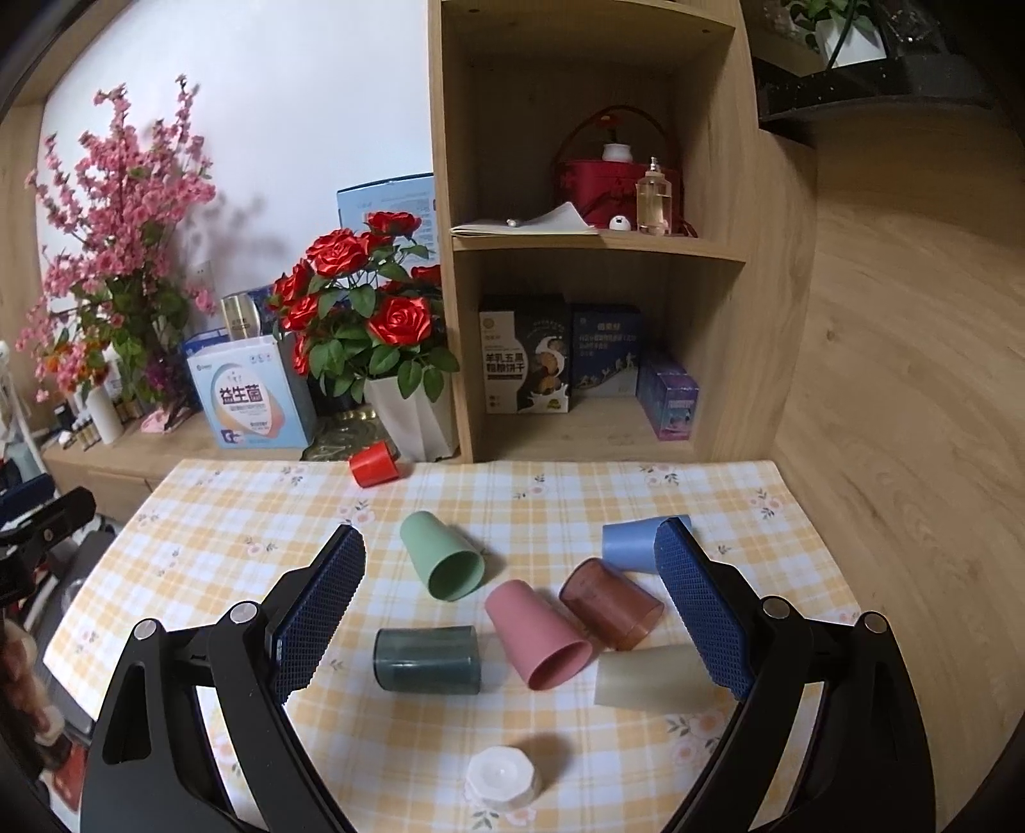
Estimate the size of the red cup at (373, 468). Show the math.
True size ~ 6.1 cm
Endpoints: (363, 448), (381, 484)
Size in the image = sqrt((381 - 363)**2 + (484 - 448)**2) = 40 px
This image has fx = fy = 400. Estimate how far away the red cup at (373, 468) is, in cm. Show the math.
Depth = focal length * true size / size in the image = 400 * 6.1 / 40 = 61.0 cm
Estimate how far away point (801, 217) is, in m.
0.391
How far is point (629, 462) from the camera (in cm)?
62.5
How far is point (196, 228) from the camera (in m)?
0.752
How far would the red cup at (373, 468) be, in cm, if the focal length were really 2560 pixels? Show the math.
Depth = focal length * true size / size in the image = 2560 * 6.1 / 40 = 390.4 cm
